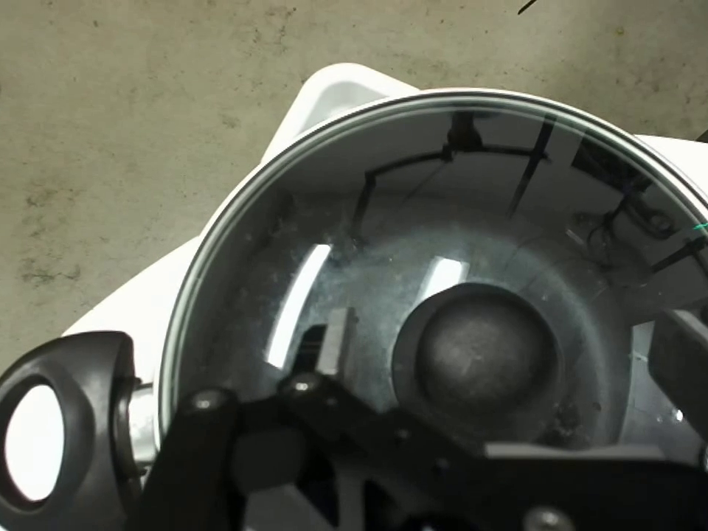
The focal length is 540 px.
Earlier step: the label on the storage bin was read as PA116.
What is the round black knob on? The glass lid
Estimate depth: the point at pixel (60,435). 0.233 m
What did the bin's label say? PA116
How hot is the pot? I can't tell the pot's temperature from a photo.
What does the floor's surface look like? Mottled, with dark specks
